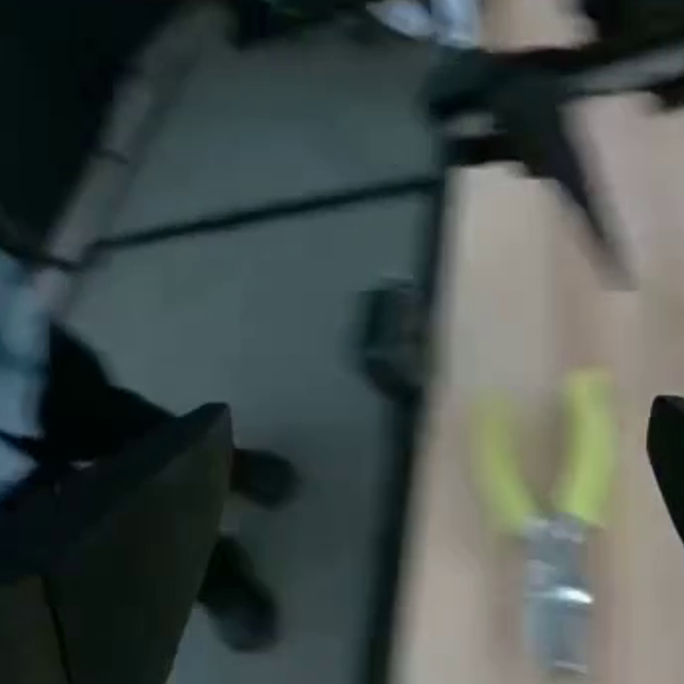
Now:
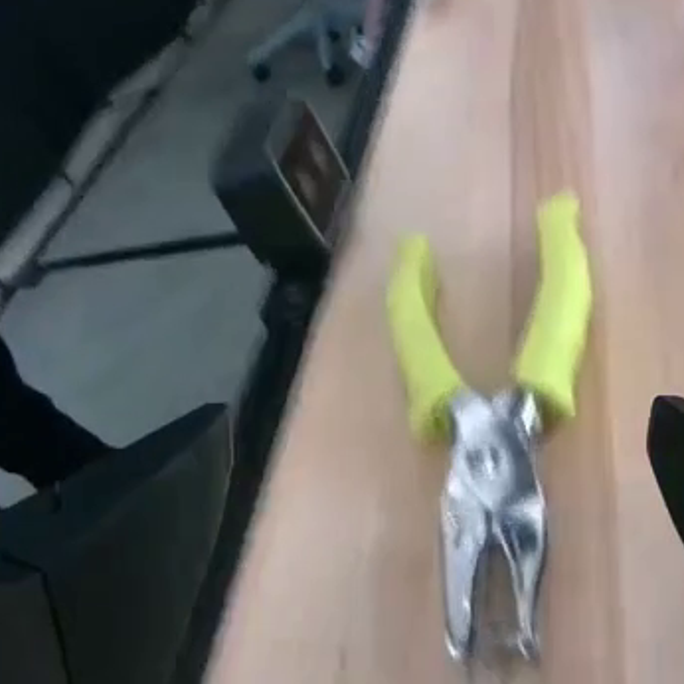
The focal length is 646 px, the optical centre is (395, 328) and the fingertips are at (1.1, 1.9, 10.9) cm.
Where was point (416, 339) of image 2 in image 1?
[496, 478]
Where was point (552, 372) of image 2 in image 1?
[588, 507]
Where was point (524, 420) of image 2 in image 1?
[571, 537]
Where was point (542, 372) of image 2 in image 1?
[582, 508]
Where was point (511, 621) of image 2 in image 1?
[570, 655]
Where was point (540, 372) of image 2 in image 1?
[581, 508]
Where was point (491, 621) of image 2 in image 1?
[559, 654]
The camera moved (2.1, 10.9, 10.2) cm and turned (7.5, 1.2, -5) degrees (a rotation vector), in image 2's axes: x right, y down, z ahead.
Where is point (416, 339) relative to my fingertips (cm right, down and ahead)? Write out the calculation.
Match in image 1: (496, 478)
Lens distortion: small
With the camera's turn undone = (496, 478) rotated by (-7.5, -1.2, 5) degrees = (468, 578)
Disparity in y = 578 − 339 = 239 px
Pixels from centre = 578 − 328 = 250 px
Depth = (focal length × move down − pixels from centre × move ahead) / disparity = (646 × 10.9 − 250 × 10.2) / 239 = (7041.4 − 2550) / 239 = 4491.4 / 239 = 18.8 cm
Right of the camera = (x − centre x) × depth / focal length = (416 − 395) × 18.8 / 646 = 0.6 cm
Down from the camera = (y − centre y) × depth / focal length = (339 − 328) × 18.8 / 646 = 0.3 cm
From the fingertips = (right, down, depth) − fingertips = (0.6, 0.3, 18.8) − (1.1, 1.9, 10.9) = (-0.5, -1.6, 7.9) cm
Would the fingertips close on that exact spot? no
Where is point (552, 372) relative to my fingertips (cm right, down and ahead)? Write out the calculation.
Match in image 1: (588, 507)
Lens distortion: small
With the camera's turn undone = (588, 507) rotated by (-7.5, -1.2, 5) degrees = (562, 617)
Disparity in y = 617 − 372 = 245 px
Pixels from centre = 617 − 328 = 289 px
Depth = (focal length × move down − pixels from centre × move ahead) / disparity = (646 × 10.9 − 289 × 10.2) / 245 = (7041.4 − 2947.8) / 245 = 4093.6 / 245 = 16.7 cm
Right of the camera = (x − centre x) × depth / focal length = (552 − 395) × 16.7 / 646 = 4.1 cm
Down from the camera = (y − centre y) × depth / focal length = (372 − 328) × 16.7 / 646 = 1.1 cm
From the fingertips = (right, down, depth) − fingertips = (4.1, 1.1, 16.7) − (1.1, 1.9, 10.9) = (3.0, -0.8, 5.8) cm
Would the fingertips close on that exact spot? no
